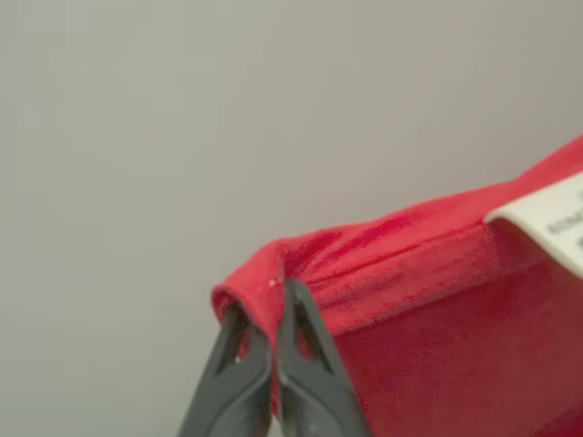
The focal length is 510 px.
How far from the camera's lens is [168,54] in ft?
1.248

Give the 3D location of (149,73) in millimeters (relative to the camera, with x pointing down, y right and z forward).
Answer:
(-107, -104, 382)

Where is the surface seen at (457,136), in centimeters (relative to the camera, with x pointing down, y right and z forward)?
(-6.9, 14.1, 43.9)

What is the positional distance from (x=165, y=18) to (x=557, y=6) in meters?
0.307

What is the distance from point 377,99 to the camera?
16.42 inches

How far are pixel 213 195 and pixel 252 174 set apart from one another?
3.6 cm

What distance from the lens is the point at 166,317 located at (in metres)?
0.444

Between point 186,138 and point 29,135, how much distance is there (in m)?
0.116

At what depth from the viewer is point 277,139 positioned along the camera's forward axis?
1.357ft

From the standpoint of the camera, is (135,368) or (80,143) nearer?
(80,143)

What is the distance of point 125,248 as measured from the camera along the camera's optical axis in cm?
41.9

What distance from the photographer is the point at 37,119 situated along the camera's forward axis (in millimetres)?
378

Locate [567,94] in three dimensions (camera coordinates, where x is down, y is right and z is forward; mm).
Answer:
(-106, 237, 444)

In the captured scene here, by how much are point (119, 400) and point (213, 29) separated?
334mm

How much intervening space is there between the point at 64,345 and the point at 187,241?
14.5 centimetres

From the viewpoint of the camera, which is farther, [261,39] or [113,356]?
[113,356]

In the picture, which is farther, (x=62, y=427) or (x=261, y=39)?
(x=62, y=427)

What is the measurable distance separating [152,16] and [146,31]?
0.012 m

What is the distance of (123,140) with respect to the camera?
0.394m

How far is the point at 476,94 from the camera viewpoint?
43.0 cm

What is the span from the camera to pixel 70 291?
0.422 meters
